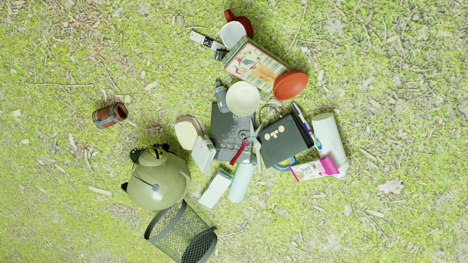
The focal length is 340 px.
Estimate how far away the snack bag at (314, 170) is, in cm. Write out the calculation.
Edge pixels: (293, 175), (334, 164)
True span across the view ≈ 14.7 cm
Span in pixels = √((334 - 293)² + (175 - 164)²) = 42 px
Depth = focal length × true span / span in pixels = 340 × 14.7 / 42 = 119.0 cm
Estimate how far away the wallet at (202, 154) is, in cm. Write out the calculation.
Edge pixels: (208, 137), (198, 167)
True span across the view ≈ 11.3 cm
Span in pixels = √((208 - 198)² + (167 - 137)²) = 32 px
Depth = focal length × true span / span in pixels = 340 × 11.3 / 32 = 120.1 cm
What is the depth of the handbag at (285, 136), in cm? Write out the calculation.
Edge pixels: (260, 151), (305, 128)
True span across the view ≈ 17.5 cm
Span in pixels = √((305 - 260)² + (151 - 128)²) = 51 px
Depth = focal length × true span / span in pixels = 340 × 17.5 / 51 = 116.7 cm
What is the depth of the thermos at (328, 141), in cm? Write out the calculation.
Edge pixels: (319, 114), (341, 179)
True span across the view ≈ 23.2 cm
Span in pixels = √((341 - 319)² + (179 - 114)²) = 69 px
Depth = focal length × true span / span in pixels = 340 × 23.2 / 69 = 114.3 cm
